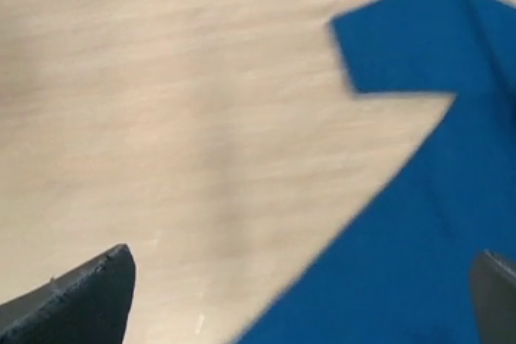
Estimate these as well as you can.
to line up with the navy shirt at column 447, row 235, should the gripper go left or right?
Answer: right
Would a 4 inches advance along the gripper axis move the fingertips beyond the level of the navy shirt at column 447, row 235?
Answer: no
